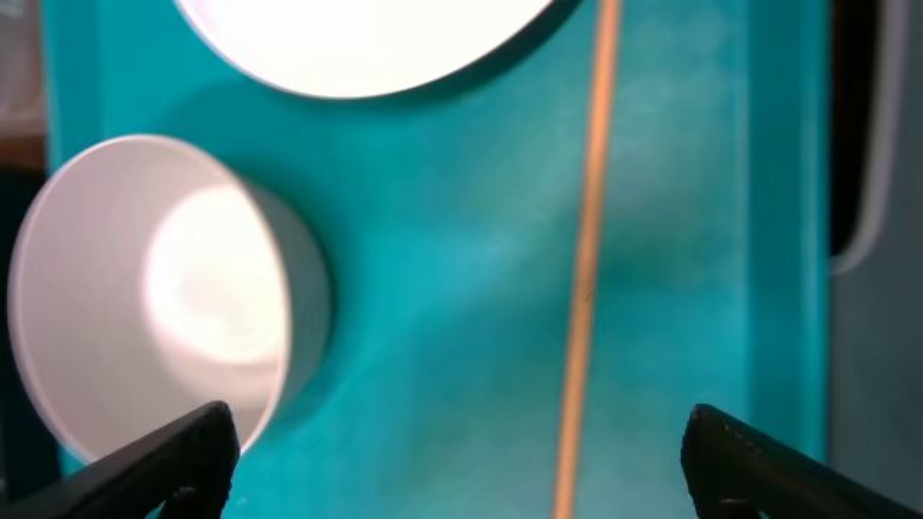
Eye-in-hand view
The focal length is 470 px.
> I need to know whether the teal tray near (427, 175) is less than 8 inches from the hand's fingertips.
Yes.
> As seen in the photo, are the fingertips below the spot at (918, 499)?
No.
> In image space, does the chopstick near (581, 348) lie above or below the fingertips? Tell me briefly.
In the image, the chopstick near (581, 348) is above the fingertips.
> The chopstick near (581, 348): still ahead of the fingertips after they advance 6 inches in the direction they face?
No.
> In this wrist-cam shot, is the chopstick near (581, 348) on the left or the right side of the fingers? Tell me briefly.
Right, as far as I can tell.
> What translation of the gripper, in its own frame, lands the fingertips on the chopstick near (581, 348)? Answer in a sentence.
Move 1.7 inches to the right, 1.1 inches down and 2.7 inches forward.
